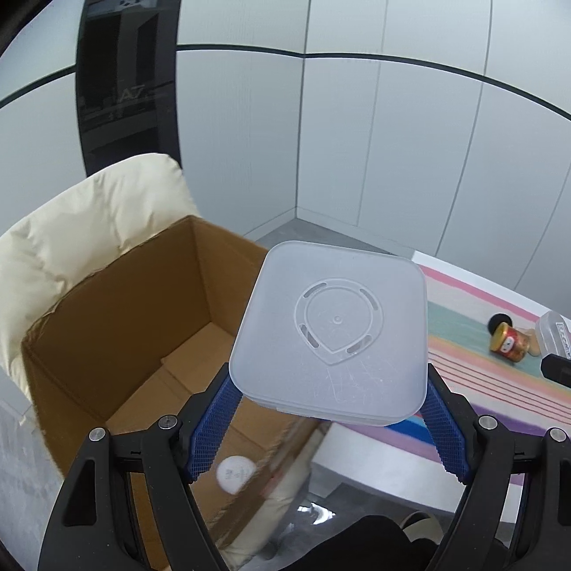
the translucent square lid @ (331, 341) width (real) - 3.1in
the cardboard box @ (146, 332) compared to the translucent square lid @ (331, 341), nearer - the translucent square lid
